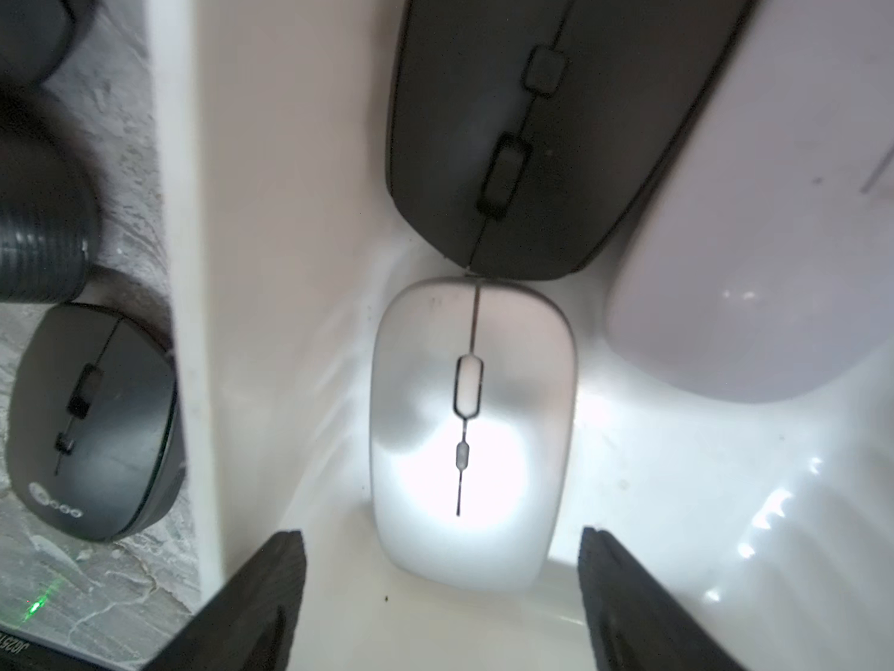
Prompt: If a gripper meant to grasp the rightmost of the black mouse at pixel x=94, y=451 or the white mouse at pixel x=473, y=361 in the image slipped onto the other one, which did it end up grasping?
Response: The black mouse.

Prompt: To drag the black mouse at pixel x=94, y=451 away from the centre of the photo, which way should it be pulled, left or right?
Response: Left.

